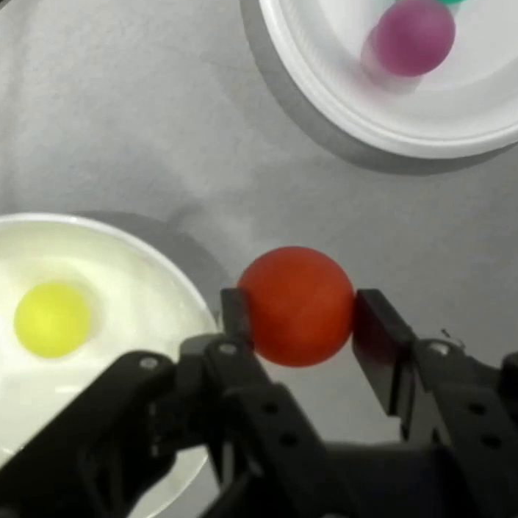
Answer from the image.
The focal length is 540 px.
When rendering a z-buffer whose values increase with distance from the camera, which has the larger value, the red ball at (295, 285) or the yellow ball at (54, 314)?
The yellow ball.

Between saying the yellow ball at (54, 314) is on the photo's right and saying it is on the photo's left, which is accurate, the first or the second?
The second.

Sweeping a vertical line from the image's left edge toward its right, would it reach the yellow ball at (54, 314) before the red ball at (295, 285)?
Yes.

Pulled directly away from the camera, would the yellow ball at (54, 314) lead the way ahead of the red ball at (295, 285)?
Yes.

